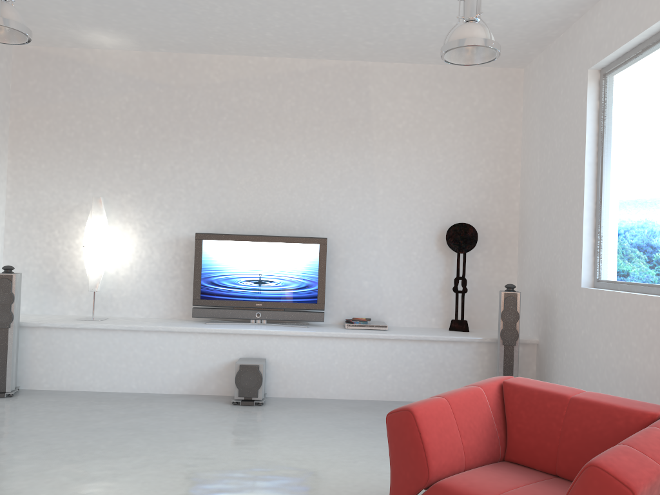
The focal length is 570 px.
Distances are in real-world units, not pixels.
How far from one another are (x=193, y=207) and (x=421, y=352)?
2814 millimetres

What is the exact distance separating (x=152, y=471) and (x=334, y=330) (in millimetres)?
2449

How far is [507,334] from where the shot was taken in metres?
5.23

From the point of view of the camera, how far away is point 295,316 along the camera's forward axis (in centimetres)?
588

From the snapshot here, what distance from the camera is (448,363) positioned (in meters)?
5.56

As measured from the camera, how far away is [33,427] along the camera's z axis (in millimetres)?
4336

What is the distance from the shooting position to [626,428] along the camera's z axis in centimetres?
259

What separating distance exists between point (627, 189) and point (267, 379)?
353cm

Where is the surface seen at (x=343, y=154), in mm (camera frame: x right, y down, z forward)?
(143, -1005, 6167)

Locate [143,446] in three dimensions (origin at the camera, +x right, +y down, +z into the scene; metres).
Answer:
(-1.31, 1.39, 4.00)

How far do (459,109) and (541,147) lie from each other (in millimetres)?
1013

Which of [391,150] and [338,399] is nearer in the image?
[338,399]

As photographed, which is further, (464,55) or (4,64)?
(4,64)

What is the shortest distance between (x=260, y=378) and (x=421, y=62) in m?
3.69

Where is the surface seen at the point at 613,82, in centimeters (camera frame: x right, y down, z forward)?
(226, -131, 456)

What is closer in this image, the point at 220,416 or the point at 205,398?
the point at 220,416

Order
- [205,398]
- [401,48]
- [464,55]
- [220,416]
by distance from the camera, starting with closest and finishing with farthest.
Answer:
[464,55] → [220,416] → [205,398] → [401,48]

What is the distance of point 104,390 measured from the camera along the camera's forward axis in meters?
5.47

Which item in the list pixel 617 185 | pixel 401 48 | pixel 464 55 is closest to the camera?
pixel 464 55

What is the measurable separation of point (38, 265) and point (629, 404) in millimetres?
5652

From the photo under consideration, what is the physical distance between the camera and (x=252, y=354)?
5.51 m

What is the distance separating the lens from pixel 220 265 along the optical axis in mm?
5874

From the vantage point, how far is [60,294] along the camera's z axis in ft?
19.9
